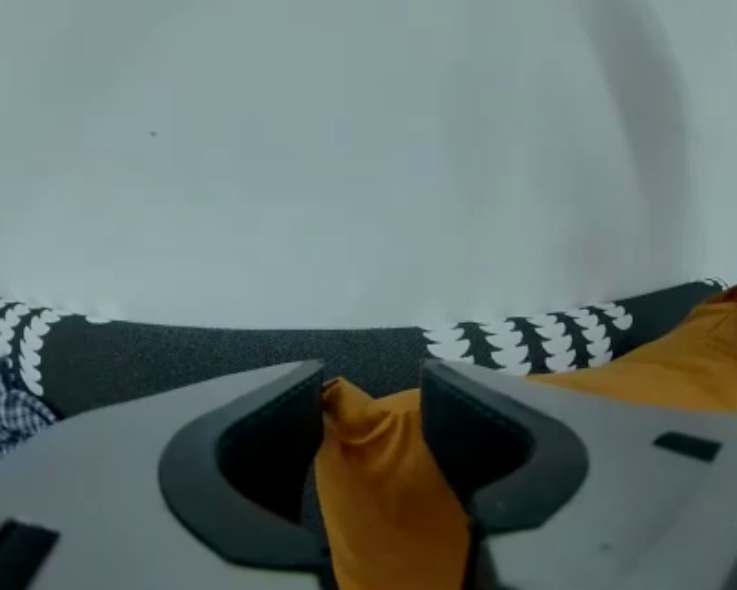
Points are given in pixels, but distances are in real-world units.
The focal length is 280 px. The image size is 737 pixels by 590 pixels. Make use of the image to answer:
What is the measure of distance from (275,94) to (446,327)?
0.972 feet

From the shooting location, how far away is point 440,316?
0.316m

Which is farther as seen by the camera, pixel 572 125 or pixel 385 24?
pixel 572 125

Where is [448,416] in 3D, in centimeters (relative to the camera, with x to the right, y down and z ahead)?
(2.9, 4.6, 10.0)

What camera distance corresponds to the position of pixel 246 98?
20.2 centimetres

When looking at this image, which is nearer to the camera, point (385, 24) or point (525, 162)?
point (385, 24)

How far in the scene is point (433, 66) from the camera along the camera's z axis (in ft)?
0.678

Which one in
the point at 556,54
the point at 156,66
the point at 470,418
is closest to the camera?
the point at 470,418

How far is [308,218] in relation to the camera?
257mm

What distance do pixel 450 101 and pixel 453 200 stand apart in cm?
10.3

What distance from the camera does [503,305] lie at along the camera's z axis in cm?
32.6

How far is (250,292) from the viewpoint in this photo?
0.280 m

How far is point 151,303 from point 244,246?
138 mm

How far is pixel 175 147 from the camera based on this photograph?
21.1 cm

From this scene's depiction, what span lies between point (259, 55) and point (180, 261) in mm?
222

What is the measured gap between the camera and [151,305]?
0.273 metres

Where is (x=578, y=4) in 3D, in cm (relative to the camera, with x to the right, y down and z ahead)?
(27.5, -35.1, 17.2)

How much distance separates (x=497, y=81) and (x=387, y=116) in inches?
5.19

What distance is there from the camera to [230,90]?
7.73 inches

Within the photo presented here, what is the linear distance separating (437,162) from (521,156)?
0.341ft

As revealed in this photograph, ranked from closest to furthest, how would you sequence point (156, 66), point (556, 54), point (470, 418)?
point (470, 418) → point (156, 66) → point (556, 54)

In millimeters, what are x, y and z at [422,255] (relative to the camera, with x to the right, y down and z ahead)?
(57, -41, 286)

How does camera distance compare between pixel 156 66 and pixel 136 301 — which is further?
pixel 136 301
